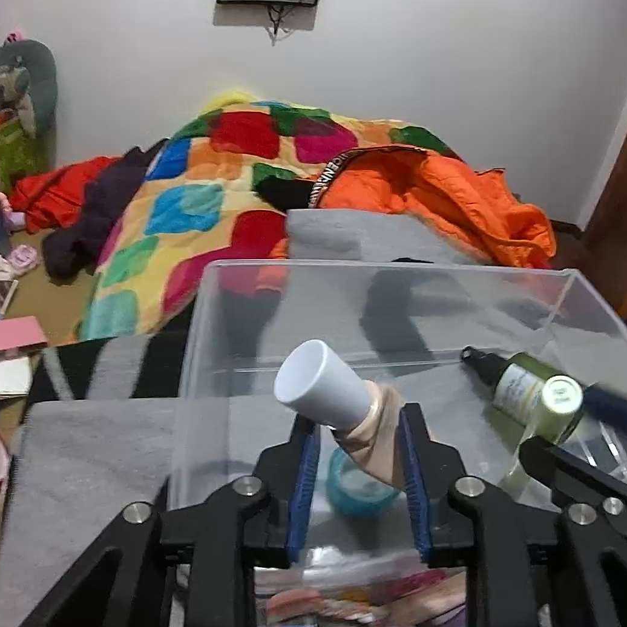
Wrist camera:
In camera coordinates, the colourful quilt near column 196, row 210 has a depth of 540 millimeters.
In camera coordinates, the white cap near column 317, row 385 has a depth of 95 millimeters.
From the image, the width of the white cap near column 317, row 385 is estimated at 19 millimeters.
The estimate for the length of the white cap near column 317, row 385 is 29 millimeters.
